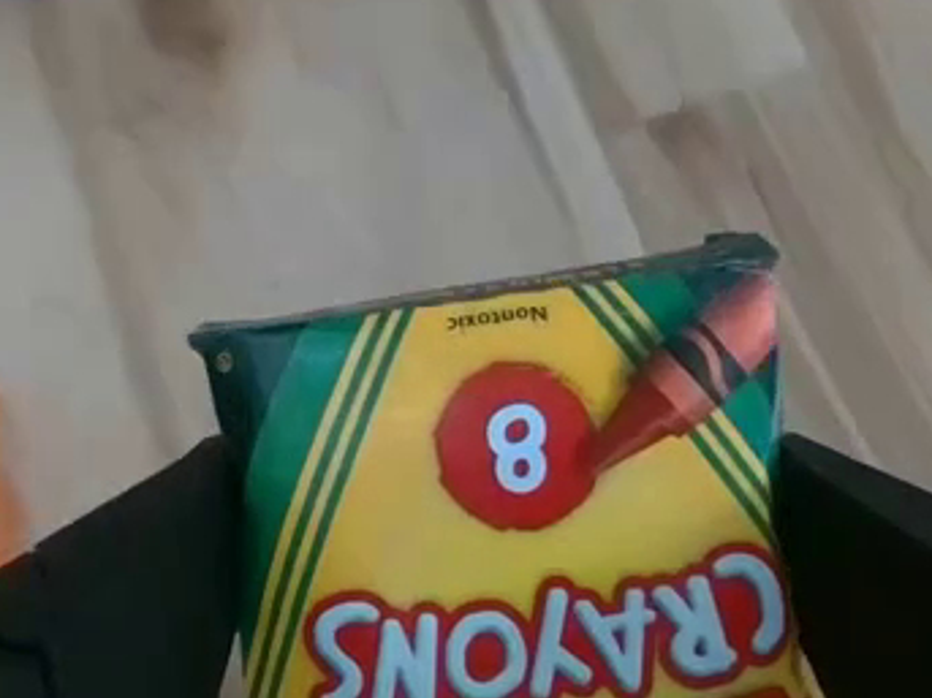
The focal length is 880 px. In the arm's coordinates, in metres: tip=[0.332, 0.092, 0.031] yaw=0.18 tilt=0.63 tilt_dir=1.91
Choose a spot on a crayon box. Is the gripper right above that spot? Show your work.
Crayon box: at (531, 509)
Where the gripper would land: (524, 462)
Offset right in the image ≈ 0.001 m
Offset up in the image ≈ -0.006 m
Image right, in the arm's axes = (cos(yaw), sin(yaw)) = (cos(0.18), sin(0.18)) = (0.984, 0.179)
Image up, in the arm's axes = (-sin(yaw), cos(yaw)) = (-0.179, 0.984)
Move = offset right · image right + offset up · image up = 0.001 · (0.984, 0.179) + (-0.006) · (-0.179, 0.984) = (0.002, -0.006) m
Goal = tip + move = (0.332, 0.092) + (0.002, -0.006) = (0.334, 0.086) m
Length of the move = √(0.002² + (-0.006)²) = 0.006 m
Lined up (within 0.02 m)? 0.006 < 0.02, so yes
